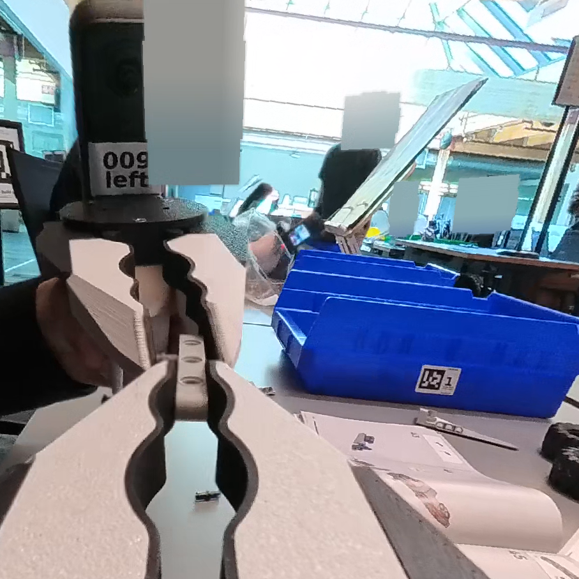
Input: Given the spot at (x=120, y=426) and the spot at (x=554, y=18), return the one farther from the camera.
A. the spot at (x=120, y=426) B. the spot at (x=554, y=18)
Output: B
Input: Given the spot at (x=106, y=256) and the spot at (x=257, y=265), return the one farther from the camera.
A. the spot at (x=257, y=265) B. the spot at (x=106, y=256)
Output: A
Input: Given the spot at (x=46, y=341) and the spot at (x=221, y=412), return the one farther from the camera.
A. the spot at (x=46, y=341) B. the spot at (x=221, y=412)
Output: A
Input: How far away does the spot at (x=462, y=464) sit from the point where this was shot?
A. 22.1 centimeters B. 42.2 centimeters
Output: B
